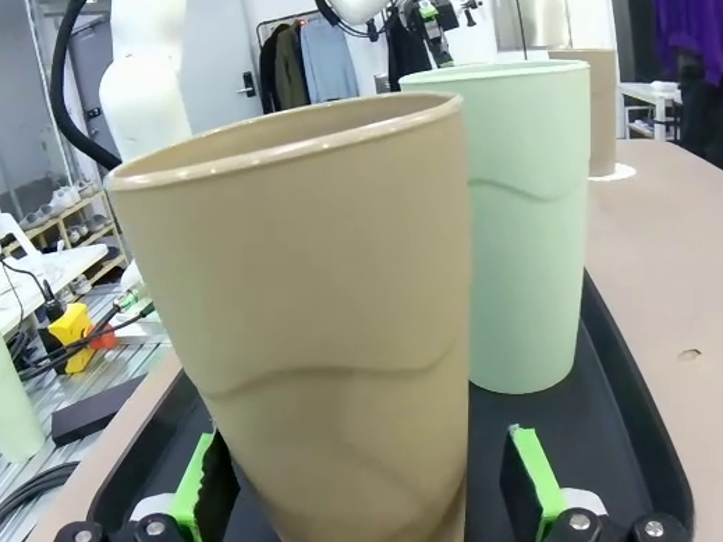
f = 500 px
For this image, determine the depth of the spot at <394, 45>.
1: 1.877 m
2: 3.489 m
2
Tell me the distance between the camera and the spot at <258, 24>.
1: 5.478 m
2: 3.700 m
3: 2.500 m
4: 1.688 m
2
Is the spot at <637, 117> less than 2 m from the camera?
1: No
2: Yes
1
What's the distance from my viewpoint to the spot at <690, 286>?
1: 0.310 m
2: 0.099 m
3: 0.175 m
1
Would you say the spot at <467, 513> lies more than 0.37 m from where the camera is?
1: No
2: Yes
1
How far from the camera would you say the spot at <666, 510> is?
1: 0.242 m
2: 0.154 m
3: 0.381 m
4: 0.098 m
2
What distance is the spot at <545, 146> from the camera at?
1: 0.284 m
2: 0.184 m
2
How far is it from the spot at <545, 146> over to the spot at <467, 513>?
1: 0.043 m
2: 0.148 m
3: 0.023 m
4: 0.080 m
2
